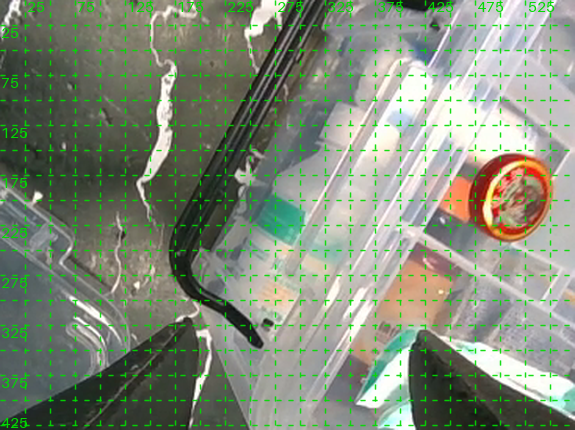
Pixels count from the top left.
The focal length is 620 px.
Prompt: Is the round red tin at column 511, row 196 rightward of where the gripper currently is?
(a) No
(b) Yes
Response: (b) Yes

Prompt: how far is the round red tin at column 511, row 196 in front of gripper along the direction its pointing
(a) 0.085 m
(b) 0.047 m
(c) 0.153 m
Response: (b) 0.047 m

